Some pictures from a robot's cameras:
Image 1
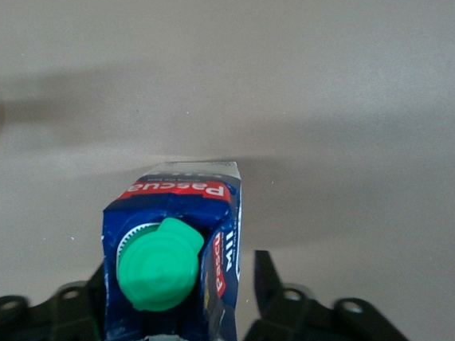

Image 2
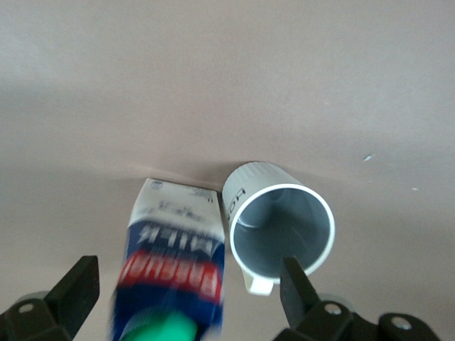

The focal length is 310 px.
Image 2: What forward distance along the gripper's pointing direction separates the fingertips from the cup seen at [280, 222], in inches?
Roughly 6.0 inches.
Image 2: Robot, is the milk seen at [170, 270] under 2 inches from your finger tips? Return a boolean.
true
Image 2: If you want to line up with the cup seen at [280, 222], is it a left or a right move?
Right, as far as I can tell.
